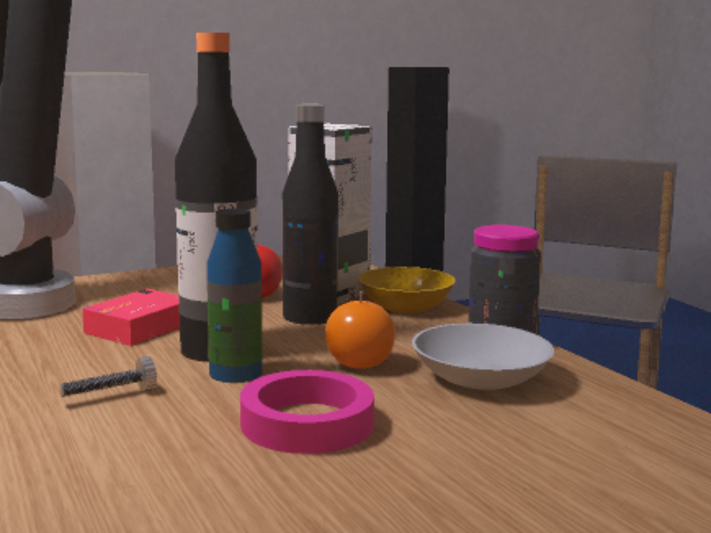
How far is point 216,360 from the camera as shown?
0.731m

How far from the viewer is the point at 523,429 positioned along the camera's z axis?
0.652m

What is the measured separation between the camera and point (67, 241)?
248.4cm

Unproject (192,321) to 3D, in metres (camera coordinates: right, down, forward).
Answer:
(-0.152, 0.051, 0.775)

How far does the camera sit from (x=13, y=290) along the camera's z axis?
34.71 inches

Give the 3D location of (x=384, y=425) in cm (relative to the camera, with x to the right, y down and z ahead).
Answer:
(2.2, 12.2, 65.3)

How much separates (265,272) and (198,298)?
195 mm

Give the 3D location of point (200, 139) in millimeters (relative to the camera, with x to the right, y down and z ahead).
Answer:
(-139, -114, 739)

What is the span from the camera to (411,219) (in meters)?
2.966

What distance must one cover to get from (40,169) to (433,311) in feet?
1.503

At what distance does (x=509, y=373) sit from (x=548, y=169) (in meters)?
2.142

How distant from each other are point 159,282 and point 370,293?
294mm

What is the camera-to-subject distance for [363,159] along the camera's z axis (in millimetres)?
968

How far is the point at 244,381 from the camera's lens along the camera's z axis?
0.733 m

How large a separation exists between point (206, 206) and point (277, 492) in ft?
0.952

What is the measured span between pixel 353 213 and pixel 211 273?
28.9 centimetres

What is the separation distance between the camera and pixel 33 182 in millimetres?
876

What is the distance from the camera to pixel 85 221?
2.296 metres
